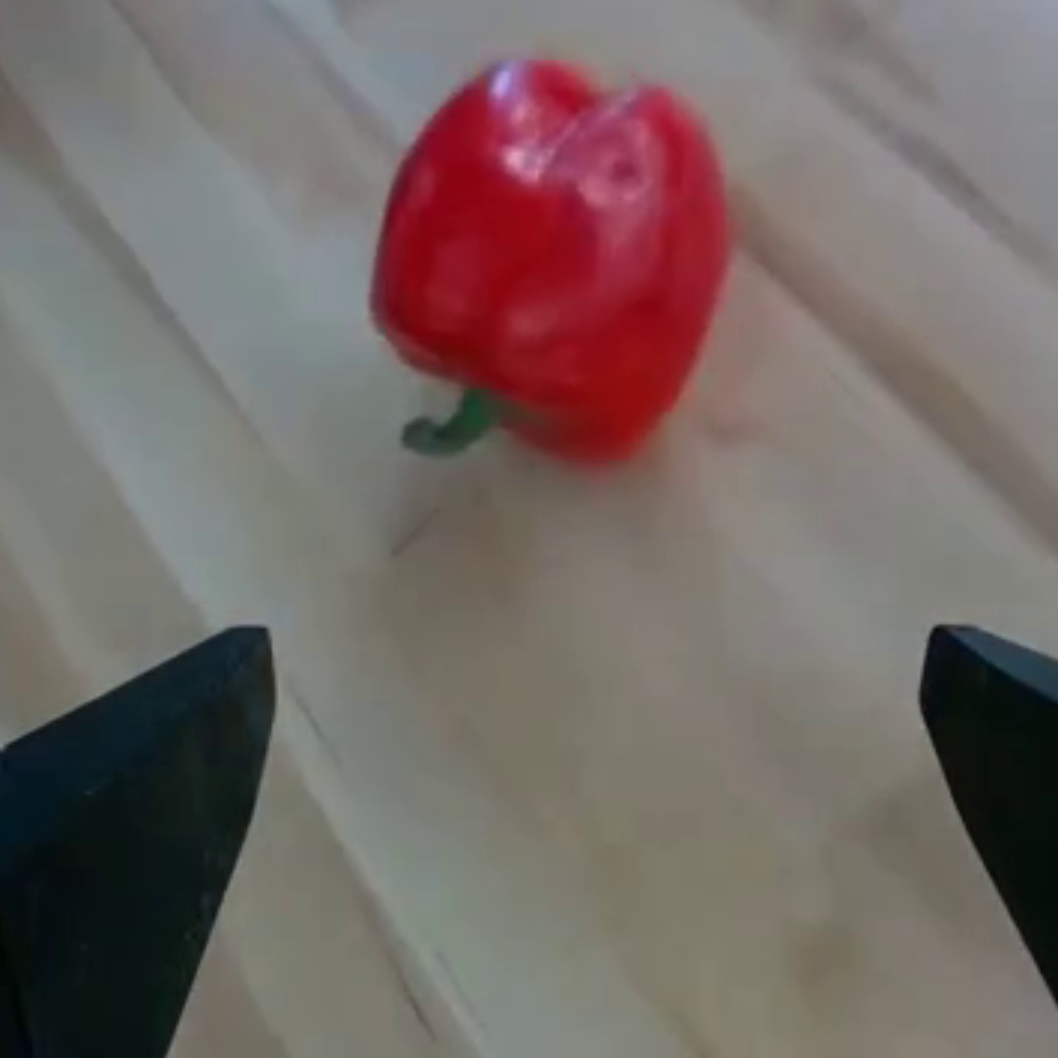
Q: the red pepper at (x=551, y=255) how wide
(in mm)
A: Somewhere near 72 millimetres.
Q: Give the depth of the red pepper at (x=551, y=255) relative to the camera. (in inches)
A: It's 7.4 inches away.
